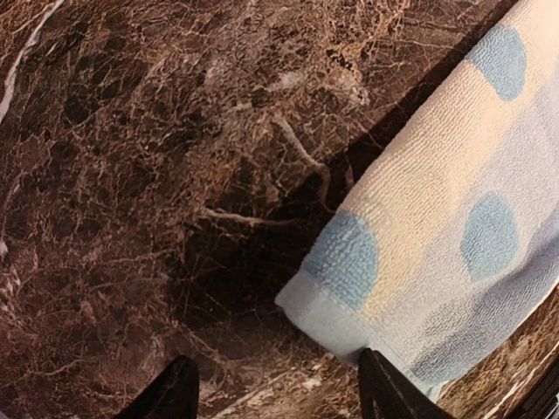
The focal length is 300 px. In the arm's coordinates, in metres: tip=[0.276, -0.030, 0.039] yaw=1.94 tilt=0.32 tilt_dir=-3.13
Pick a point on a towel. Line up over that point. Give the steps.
Towel: at (435, 257)
Spot straight below the gripper: (271, 331)
Error right in the picture ~ 0.064 m
Error up in the picture ~ 0.033 m
Picture right, in the arm's axes = (cos(yaw), sin(yaw)) = (cos(1.94), sin(1.94)) = (-0.361, 0.933)
Picture up, in the arm's axes = (-sin(yaw), cos(yaw)) = (-0.933, -0.361)
Move = error right * picture right + error up * picture up = 0.064 * (-0.361, 0.933) + 0.033 * (-0.933, -0.361) = (-0.054, 0.048) m
New position = tip + move = (0.276, -0.030) + (-0.054, 0.048) = (0.222, 0.018) m
Length of the move = sqrt((-0.054)**2 + 0.048**2) = 0.072 m
Lined up before the move (within 0.02 m)? 0.072 >= 0.02, so no
